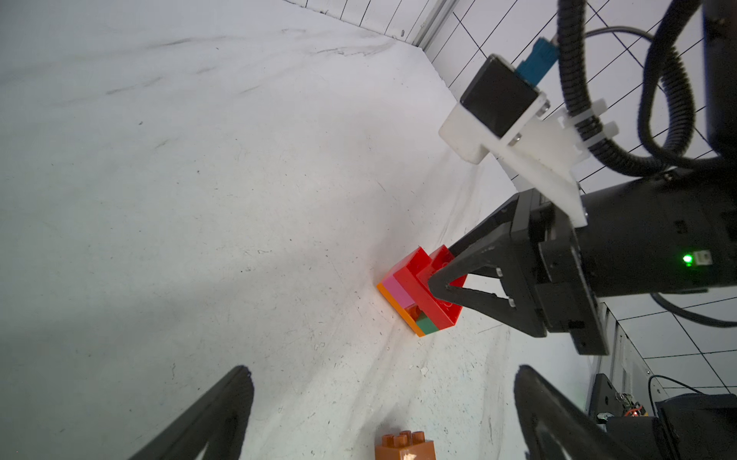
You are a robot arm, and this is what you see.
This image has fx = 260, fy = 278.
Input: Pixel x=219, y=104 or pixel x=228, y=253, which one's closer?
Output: Pixel x=228, y=253.
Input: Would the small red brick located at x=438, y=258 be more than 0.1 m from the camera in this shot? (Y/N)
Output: Y.
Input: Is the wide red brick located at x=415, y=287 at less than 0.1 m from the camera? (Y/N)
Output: N.
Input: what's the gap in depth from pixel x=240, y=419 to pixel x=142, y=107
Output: Roughly 0.118 m.
